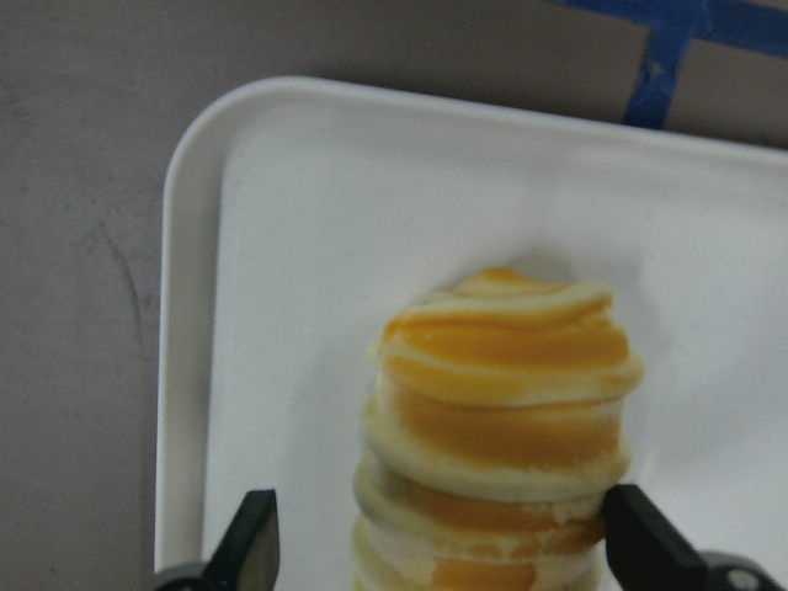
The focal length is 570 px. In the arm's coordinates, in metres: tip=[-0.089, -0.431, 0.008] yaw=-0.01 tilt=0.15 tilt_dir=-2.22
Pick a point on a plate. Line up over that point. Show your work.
Plate: pixel (324, 202)
Going straight down, the gripper lands at: (438, 501)
Gap right in the picture ≈ -0.029 m
Gap up in the picture ≈ 0.083 m
Picture right, in the arm's axes = (cos(yaw), sin(yaw)) = (cos(-0.01), sin(-0.01)) = (1.000, -0.010)
Picture up, in the arm's axes = (-sin(yaw), cos(yaw)) = (0.010, 1.000)
Move = gap right · picture right + gap up · picture up = -0.029 · (1.000, -0.010) + 0.083 · (0.010, 1.000) = (-0.028, 0.083) m
New position = tip + move = (-0.089, -0.431) + (-0.028, 0.083) = (-0.117, -0.348) m
Length of the move = √((-0.028)² + 0.083²) = 0.088 m
Lined up already (within 0.02 m)? 0.088 ≥ 0.02, so no
